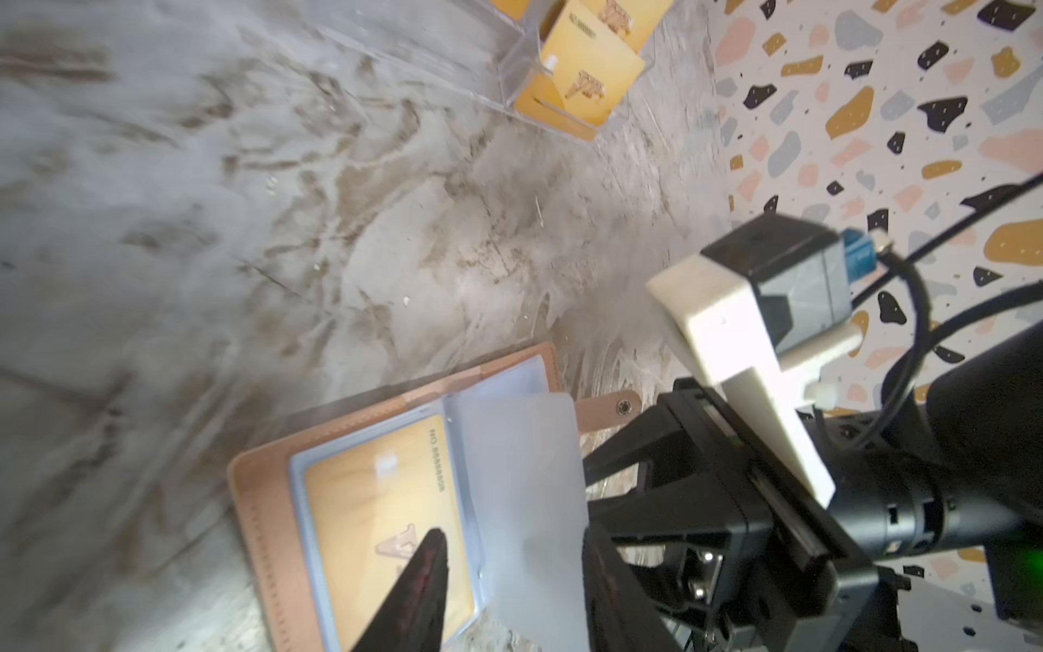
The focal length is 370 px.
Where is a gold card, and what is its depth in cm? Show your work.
Pixel: (382, 490)
Edge pixels: (319, 550), (460, 523)
Size in pixels = √((460 - 319)² + (550 - 523)²) = 144 px
True size ≈ 5.7 cm
Distance = focal length · true size / size in pixels = 370 · 5.7 / 144 = 14.6 cm
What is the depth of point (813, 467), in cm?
12.3
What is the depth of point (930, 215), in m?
0.50
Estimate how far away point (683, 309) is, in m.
0.11
